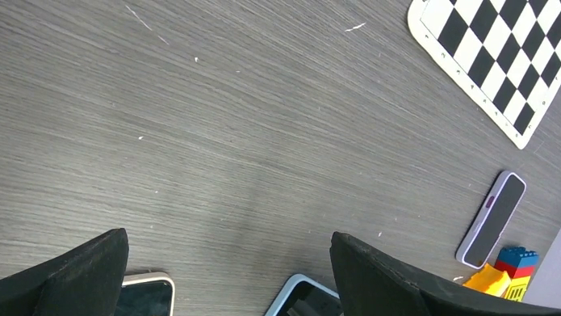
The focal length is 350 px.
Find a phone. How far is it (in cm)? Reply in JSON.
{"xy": [508, 189], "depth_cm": 51.8}
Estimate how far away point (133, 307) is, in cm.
29.3
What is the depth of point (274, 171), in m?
0.330
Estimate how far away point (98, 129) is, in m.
0.250
